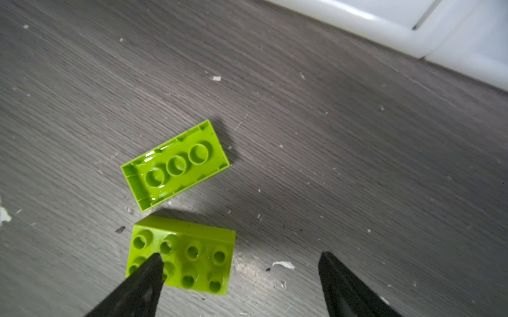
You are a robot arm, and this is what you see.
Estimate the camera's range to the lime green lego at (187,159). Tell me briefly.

Around 12.0 centimetres.

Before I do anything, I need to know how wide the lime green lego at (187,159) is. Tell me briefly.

Best guess: 3.2 centimetres.

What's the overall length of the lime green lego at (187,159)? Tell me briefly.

6.3 centimetres end to end.

